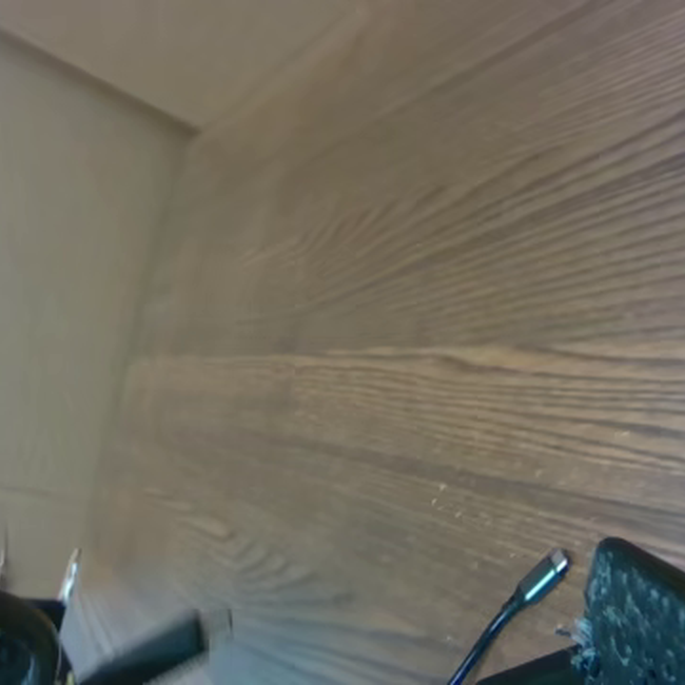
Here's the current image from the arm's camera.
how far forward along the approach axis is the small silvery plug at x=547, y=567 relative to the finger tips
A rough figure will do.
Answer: 15 cm
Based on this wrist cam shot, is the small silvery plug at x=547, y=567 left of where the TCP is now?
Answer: no
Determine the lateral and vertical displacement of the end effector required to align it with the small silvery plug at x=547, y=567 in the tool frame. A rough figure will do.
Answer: right by 12 cm and down by 15 cm
